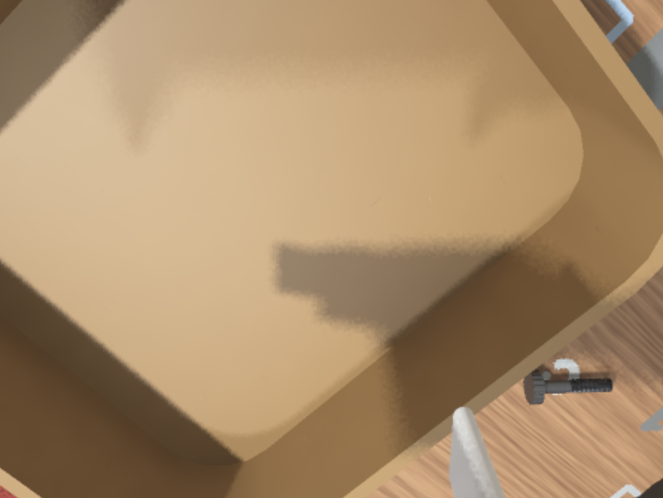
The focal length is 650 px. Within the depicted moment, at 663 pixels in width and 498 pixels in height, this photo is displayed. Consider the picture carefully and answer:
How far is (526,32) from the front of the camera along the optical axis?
21.3 cm

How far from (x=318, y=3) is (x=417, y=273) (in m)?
0.108

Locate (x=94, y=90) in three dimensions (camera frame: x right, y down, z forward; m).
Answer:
(-0.084, -0.056, 0.232)

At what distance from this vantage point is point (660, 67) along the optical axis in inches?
9.49

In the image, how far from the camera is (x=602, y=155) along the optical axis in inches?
9.07

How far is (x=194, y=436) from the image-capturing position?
0.284m

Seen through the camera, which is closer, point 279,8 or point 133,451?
point 279,8

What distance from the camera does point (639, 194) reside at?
8.14 inches

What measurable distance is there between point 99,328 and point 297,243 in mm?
88

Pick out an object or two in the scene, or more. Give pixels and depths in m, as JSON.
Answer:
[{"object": "bin", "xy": [237, 224], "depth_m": 0.251}, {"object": "bolt", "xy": [560, 386], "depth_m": 0.276}]

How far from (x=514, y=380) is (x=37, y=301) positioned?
18.2cm

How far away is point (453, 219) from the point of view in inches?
10.03

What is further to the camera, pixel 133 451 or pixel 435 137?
pixel 133 451

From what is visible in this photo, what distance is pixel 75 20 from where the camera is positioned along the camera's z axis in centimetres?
22.3

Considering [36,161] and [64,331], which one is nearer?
[36,161]

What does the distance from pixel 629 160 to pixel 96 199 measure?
0.187 meters

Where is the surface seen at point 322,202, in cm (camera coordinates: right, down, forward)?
(-0.3, -1.8, 25.0)

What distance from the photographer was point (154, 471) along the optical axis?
268 millimetres
